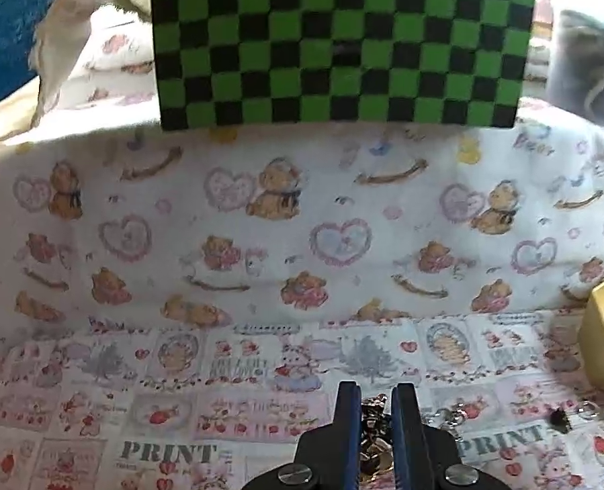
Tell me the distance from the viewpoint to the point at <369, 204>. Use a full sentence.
The point at <369, 204> appears at a camera distance of 231 millimetres.
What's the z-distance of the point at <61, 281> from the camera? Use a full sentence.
Along the camera's viewing axis, the point at <61, 281> is 253 millimetres out.
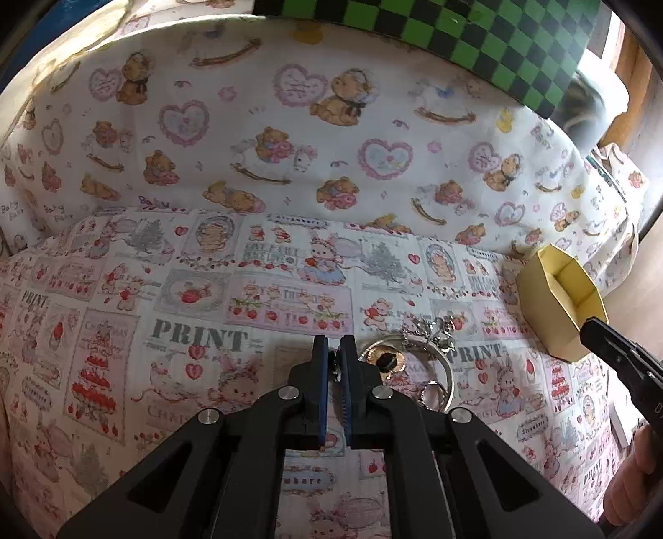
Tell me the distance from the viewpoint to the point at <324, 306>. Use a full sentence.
The point at <324, 306> appears at a camera distance of 148 millimetres.
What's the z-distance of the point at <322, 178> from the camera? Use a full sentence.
Along the camera's viewing axis, the point at <322, 178> is 165 millimetres out.
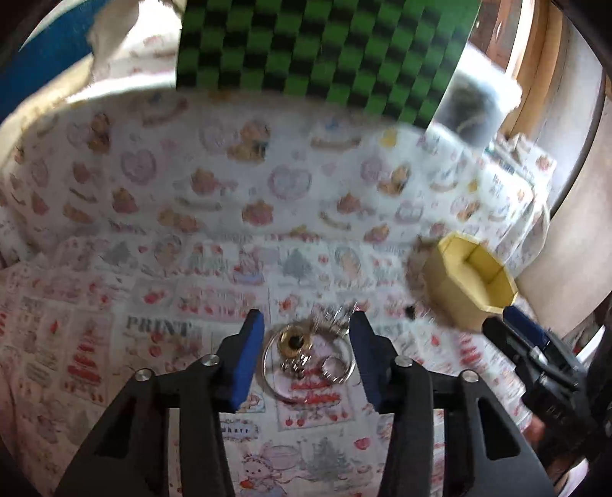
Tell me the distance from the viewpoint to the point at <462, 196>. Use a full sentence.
The point at <462, 196> appears at a camera distance of 222 millimetres.
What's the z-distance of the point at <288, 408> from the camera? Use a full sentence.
Along the camera's viewing axis, the point at <288, 408> is 130 millimetres out.
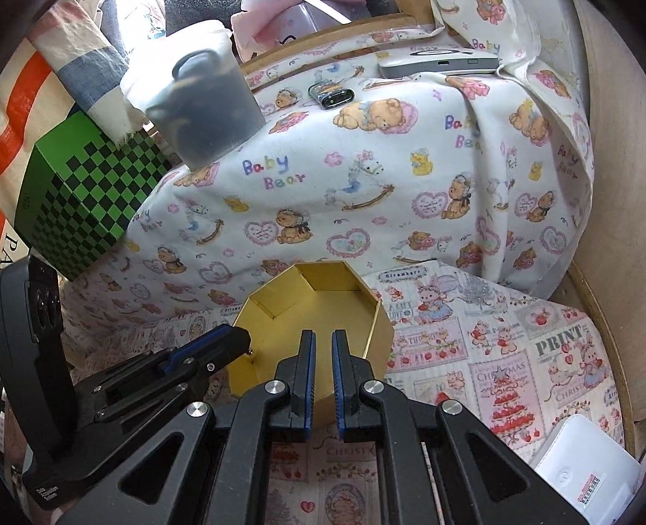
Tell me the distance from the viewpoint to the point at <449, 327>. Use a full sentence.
The point at <449, 327> appears at a camera distance of 171 millimetres.
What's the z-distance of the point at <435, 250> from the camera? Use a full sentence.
Along the camera's viewing axis, the point at <435, 250> is 207 millimetres out.
